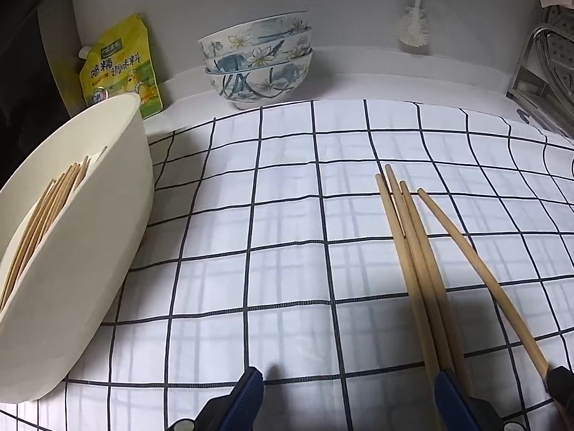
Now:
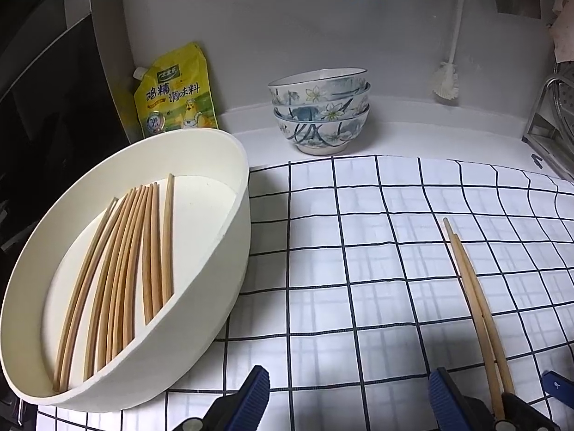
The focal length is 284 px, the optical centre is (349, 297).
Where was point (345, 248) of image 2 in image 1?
[255, 206]
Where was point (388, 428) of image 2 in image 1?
out of view
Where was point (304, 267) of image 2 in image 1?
[202, 232]
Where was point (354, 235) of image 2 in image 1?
[269, 189]
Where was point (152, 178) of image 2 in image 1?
[84, 153]
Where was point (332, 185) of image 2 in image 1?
[257, 137]
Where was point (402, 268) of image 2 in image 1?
[322, 227]
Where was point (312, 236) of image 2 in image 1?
[220, 195]
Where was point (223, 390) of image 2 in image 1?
[108, 382]
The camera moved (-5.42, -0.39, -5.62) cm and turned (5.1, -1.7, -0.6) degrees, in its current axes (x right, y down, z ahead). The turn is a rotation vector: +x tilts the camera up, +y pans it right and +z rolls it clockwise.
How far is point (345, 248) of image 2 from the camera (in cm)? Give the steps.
Same point in image 1: (255, 206)
Lens distortion: too large to triangulate
Depth ≈ 23.9 cm
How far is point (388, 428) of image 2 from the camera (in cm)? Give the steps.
Same point in image 1: out of view, so can't triangulate
Depth ≈ 16.4 cm
